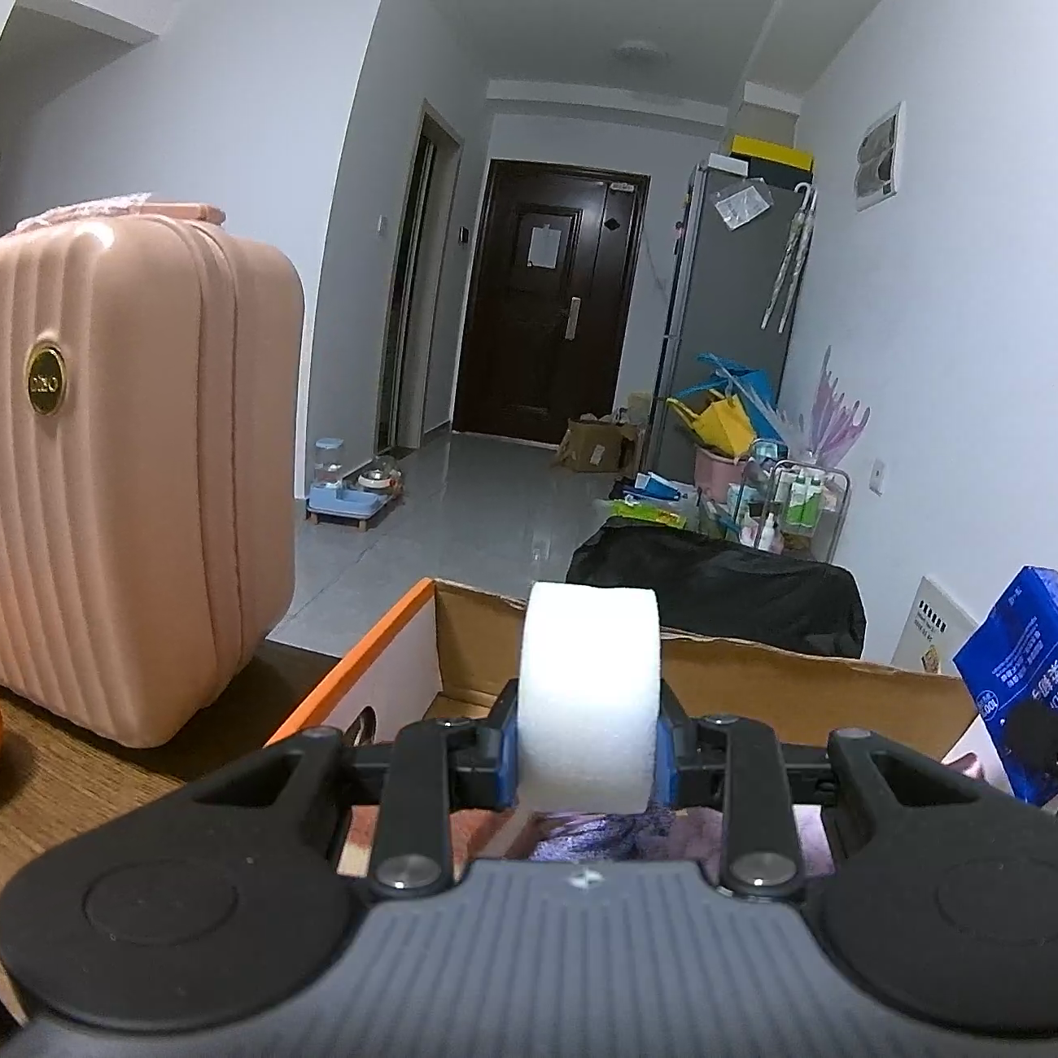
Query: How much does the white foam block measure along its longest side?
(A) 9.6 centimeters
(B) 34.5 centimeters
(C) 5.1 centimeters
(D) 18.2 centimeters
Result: (C)
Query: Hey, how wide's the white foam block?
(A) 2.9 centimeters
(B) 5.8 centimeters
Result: (A)
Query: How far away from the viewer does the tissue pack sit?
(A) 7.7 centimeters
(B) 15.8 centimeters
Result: (B)
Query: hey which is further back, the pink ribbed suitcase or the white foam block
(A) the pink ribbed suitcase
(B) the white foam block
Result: (A)
